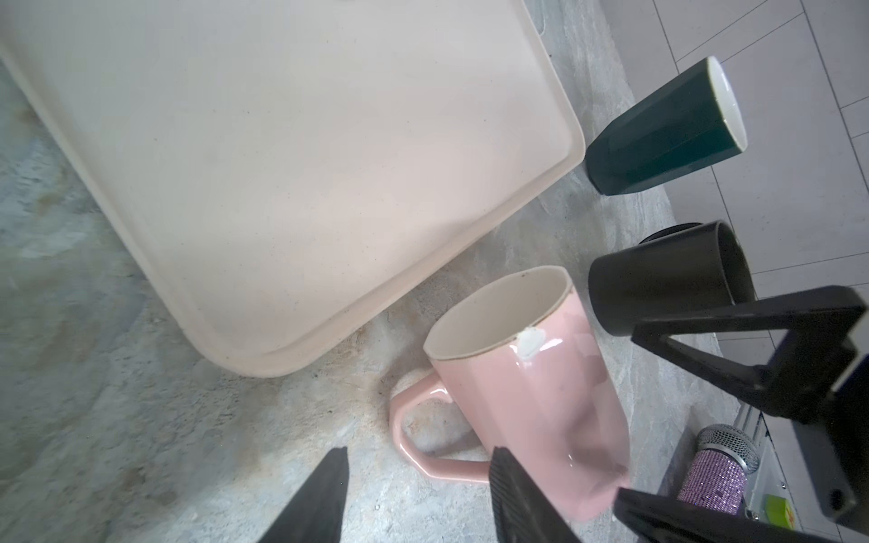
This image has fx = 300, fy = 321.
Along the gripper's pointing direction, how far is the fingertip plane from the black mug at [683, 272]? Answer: About 15.4 centimeters
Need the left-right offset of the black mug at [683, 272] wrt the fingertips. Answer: Right 20.6 centimeters
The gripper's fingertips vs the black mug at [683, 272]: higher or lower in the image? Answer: Lower
